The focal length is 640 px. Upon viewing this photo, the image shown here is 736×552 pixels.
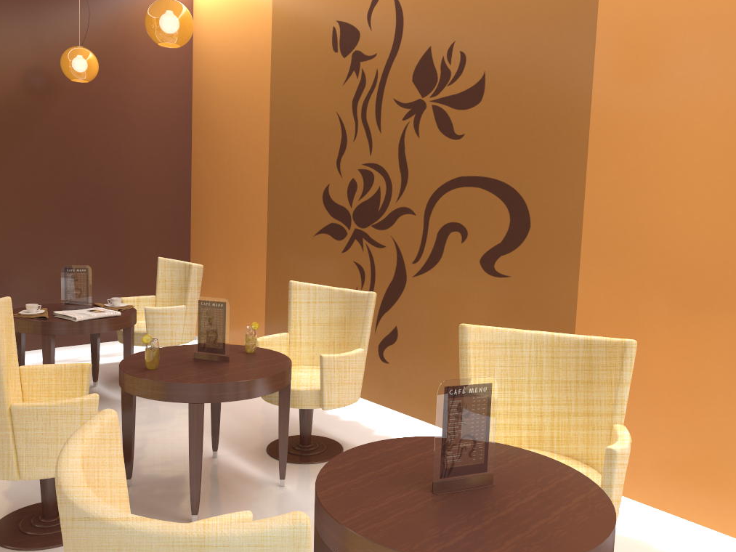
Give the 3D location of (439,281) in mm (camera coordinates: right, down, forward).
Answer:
(463, 35, 4189)

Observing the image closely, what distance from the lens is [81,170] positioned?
6.08 m

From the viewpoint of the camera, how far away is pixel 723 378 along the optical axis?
290 centimetres

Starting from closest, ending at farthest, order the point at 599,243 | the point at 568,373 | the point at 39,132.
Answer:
the point at 568,373, the point at 599,243, the point at 39,132

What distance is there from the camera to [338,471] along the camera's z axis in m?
2.01

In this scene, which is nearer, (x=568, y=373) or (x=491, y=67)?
(x=568, y=373)

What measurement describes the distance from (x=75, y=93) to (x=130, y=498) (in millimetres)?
4198

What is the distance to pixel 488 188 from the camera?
12.7 feet

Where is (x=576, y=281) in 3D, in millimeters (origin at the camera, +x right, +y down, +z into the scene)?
(1112, 29, 3435)

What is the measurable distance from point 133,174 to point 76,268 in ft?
6.29

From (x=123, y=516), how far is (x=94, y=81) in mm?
5926

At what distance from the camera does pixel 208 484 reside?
3459 mm

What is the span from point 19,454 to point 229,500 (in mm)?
1070

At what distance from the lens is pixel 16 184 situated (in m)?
5.71

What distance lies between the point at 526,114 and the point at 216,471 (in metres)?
2.67

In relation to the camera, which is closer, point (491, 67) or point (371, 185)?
point (491, 67)

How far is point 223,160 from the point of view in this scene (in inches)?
248

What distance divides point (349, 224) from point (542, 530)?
11.2 ft

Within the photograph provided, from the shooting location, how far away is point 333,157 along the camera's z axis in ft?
16.3

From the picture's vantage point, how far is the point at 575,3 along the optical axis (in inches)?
133

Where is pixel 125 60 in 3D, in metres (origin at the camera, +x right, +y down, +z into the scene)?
(-2.36, -2.09, 6.26)

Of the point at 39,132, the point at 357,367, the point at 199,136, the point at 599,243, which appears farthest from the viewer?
the point at 199,136

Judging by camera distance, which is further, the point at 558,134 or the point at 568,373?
the point at 558,134
